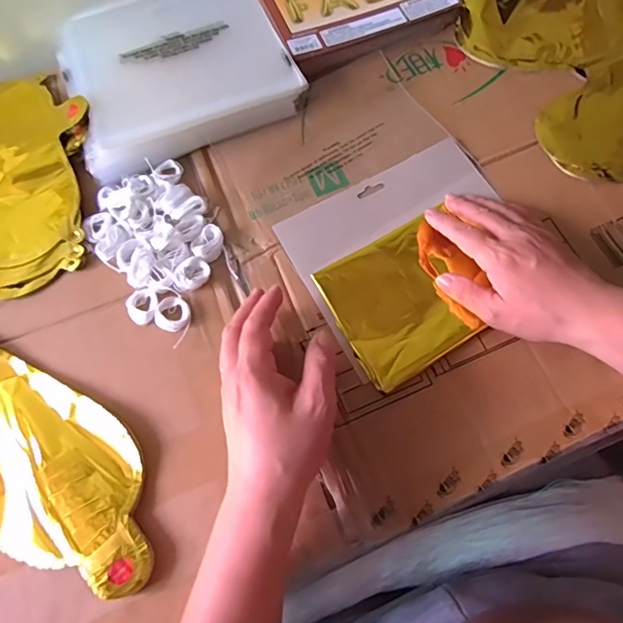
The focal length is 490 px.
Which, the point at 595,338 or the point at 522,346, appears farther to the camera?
the point at 522,346

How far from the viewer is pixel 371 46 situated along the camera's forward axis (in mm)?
511

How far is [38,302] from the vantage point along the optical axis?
451 millimetres

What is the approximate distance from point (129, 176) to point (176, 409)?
0.751 feet

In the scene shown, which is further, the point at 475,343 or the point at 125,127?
the point at 125,127

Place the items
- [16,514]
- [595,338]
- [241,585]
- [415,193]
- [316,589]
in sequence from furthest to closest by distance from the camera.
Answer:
[316,589], [415,193], [16,514], [595,338], [241,585]

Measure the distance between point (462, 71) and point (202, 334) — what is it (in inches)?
14.99

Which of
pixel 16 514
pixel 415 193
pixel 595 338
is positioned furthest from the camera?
pixel 415 193

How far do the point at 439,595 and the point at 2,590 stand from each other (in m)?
0.348

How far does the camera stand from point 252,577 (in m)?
0.286

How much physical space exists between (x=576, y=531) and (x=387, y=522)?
0.880 feet

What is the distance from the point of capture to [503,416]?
37.1 cm

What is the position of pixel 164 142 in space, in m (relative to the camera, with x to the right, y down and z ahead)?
(-0.139, -0.161, 0.472)

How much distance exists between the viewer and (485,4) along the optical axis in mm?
516

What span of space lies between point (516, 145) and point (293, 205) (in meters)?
0.221

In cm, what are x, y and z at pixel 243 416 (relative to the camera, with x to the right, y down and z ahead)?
(-4.1, 6.3, 30.9)

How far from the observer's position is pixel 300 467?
298mm

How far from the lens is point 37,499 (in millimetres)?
380

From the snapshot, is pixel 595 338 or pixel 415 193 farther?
pixel 415 193

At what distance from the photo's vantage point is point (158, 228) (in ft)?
1.491

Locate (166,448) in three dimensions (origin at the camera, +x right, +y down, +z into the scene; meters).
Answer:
(-0.108, 0.102, 0.383)

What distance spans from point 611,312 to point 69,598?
1.370 feet

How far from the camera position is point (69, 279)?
0.455 m
